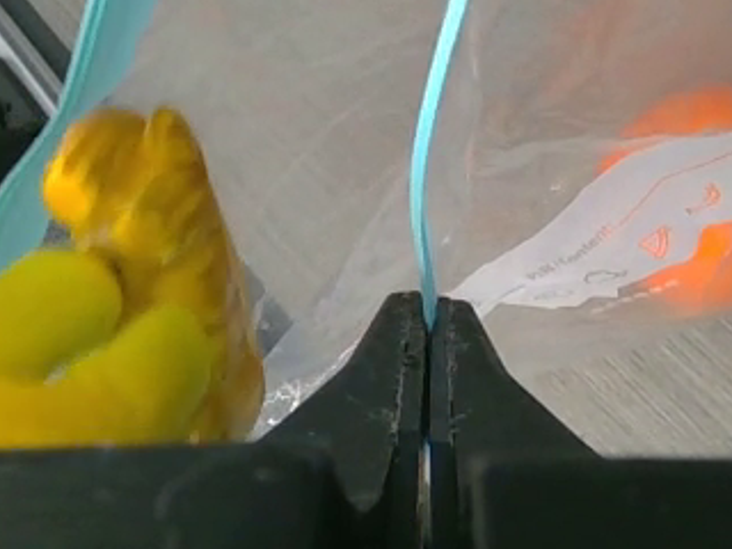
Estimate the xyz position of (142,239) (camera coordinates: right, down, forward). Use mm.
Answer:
(-30, -5, 123)

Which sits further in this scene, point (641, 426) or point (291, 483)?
point (641, 426)

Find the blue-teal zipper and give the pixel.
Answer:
(449, 51)

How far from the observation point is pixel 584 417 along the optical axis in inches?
15.01

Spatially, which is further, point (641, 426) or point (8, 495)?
point (641, 426)

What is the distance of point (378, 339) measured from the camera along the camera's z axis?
0.397 ft

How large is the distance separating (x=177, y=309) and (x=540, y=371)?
292 mm

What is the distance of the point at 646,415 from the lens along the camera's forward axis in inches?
14.23

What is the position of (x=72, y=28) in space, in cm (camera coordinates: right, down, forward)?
(-19.5, -16.5, 60.5)

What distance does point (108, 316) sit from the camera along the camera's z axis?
0.377 ft

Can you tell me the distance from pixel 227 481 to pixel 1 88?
686mm

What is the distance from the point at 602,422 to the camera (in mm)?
376

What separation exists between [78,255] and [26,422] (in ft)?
0.101

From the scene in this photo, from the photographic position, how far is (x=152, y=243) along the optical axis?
12.3cm

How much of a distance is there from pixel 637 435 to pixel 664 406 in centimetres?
1.9

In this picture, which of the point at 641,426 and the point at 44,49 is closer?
the point at 641,426

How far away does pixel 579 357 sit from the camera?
37.8 cm

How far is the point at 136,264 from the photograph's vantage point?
121mm
